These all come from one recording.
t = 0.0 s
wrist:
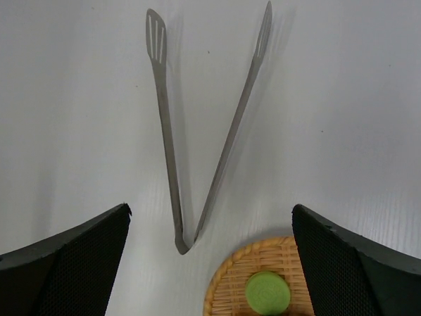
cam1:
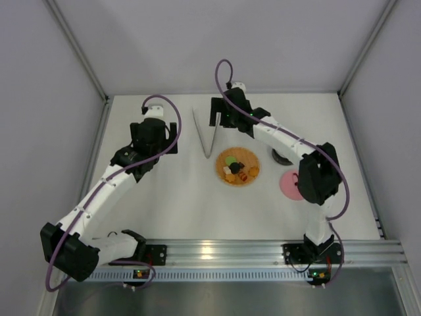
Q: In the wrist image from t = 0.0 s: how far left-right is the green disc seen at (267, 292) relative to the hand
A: Right 5.5cm.
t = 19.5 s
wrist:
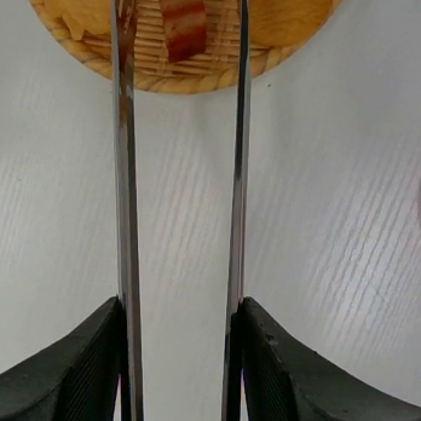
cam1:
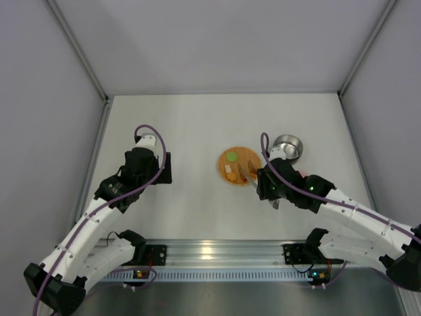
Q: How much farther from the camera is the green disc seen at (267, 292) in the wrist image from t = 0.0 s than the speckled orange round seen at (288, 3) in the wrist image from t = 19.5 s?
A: 5.6cm.
